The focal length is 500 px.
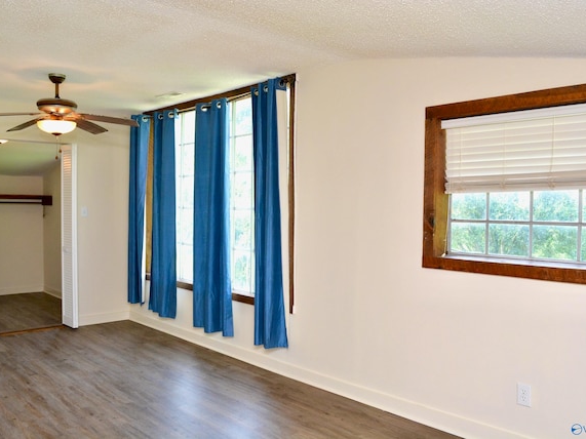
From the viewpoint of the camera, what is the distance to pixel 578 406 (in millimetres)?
2665

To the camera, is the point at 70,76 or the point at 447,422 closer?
the point at 447,422

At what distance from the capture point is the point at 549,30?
7.24 ft

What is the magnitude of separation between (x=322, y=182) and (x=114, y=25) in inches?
72.7

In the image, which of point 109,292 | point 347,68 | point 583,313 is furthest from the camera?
point 109,292

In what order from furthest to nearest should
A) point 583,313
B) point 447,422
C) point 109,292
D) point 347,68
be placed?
point 109,292 > point 347,68 > point 447,422 > point 583,313

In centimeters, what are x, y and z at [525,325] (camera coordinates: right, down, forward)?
(132, 60, 284)

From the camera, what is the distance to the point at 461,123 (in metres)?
3.13

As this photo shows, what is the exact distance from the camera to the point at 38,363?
4507 millimetres

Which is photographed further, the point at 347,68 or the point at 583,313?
the point at 347,68

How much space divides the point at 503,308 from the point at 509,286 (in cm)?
14

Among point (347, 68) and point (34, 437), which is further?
point (347, 68)

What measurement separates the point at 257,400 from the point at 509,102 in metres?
2.64

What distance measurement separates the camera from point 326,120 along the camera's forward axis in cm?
389

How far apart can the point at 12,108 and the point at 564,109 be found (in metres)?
5.30

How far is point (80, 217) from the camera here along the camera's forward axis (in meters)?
5.94

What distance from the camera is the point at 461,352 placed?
10.2ft

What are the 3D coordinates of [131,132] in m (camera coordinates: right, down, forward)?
(-1.99, -1.07, 6.10)

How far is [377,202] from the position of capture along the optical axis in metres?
3.55

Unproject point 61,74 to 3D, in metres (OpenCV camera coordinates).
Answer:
(-1.93, -1.21, 4.11)

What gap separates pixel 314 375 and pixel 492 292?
1642 mm

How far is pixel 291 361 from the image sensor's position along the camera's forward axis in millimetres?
4164

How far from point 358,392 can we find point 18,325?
435 centimetres
